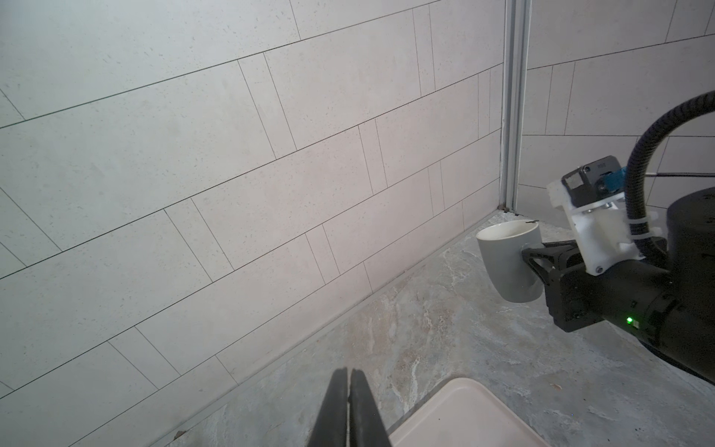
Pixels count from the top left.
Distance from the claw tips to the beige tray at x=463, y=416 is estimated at 33 cm.
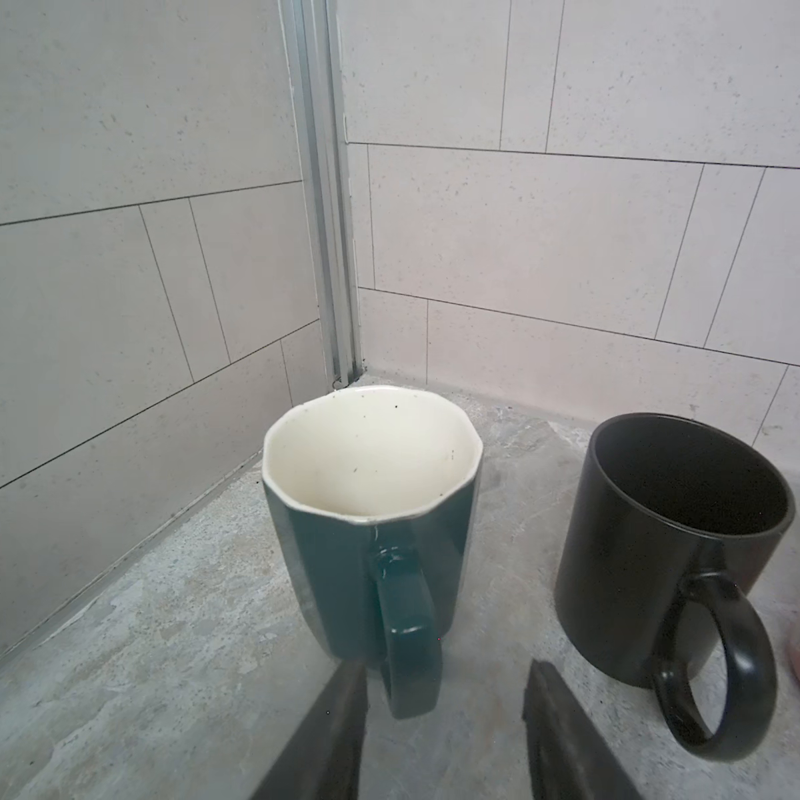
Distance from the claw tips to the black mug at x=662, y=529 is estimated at 11 cm.
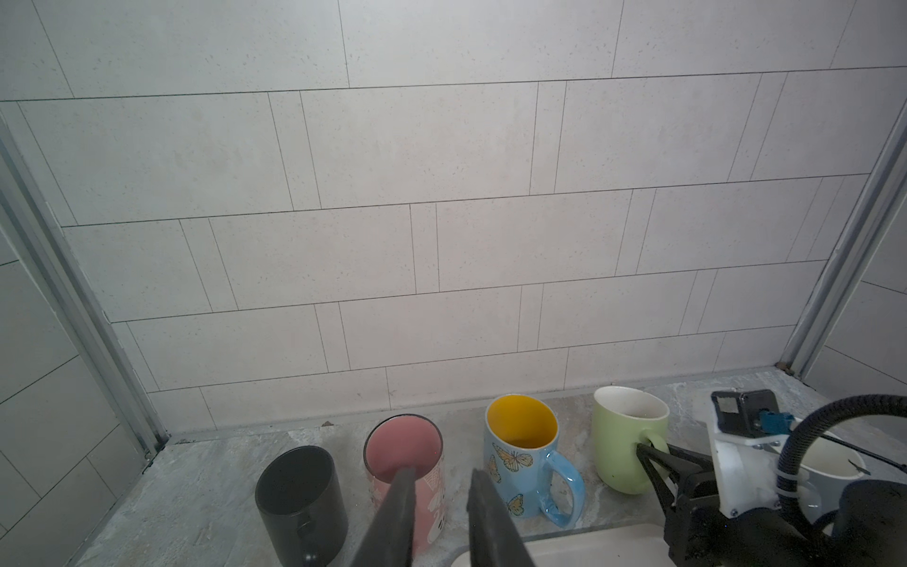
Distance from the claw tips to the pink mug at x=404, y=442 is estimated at 31 cm.
